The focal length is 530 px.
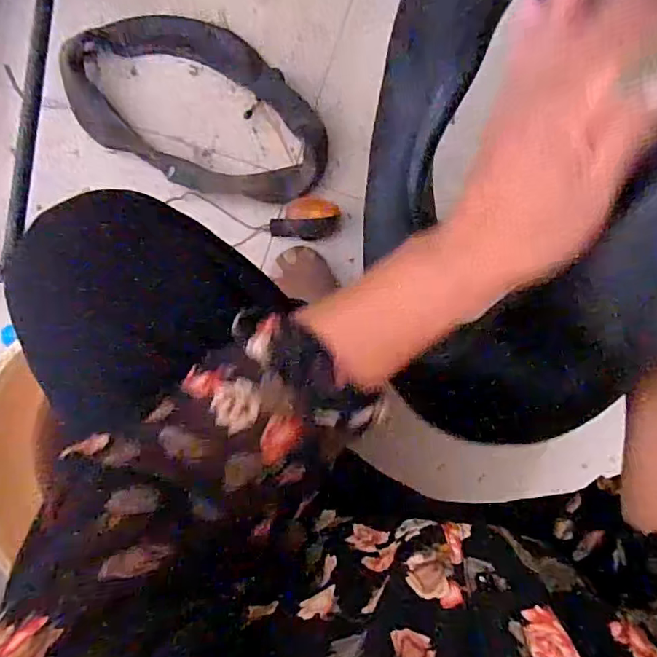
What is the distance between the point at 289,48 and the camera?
0.751 meters

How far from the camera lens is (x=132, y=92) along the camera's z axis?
0.773 m

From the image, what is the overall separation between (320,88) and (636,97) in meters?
0.594

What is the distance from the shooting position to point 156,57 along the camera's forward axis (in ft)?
2.537

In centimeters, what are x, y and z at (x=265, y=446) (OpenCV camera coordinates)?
(-3.2, 6.0, 27.2)

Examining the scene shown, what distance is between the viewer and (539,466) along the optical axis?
0.536m

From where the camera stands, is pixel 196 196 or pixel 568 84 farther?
pixel 196 196

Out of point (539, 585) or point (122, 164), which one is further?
point (122, 164)

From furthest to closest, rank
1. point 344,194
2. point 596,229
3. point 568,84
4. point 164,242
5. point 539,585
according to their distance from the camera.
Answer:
1. point 344,194
2. point 164,242
3. point 539,585
4. point 596,229
5. point 568,84

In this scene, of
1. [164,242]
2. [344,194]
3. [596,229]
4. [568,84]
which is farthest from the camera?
[344,194]

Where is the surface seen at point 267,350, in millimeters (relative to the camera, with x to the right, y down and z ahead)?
(-31, 11, 268)

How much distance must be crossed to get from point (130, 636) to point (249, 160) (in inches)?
26.09

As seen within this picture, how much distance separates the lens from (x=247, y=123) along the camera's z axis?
0.762m

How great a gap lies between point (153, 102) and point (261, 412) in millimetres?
663

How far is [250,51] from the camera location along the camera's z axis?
76.0 centimetres

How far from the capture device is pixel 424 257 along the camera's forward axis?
0.268m

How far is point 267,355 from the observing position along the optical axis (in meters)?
0.268

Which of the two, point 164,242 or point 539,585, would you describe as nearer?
point 539,585

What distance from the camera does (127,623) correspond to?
214mm

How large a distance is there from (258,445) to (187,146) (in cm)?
61.1

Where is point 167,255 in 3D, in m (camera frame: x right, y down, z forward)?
(-0.117, -0.053, 0.385)

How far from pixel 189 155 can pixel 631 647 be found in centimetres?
73.4

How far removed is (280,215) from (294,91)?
174mm
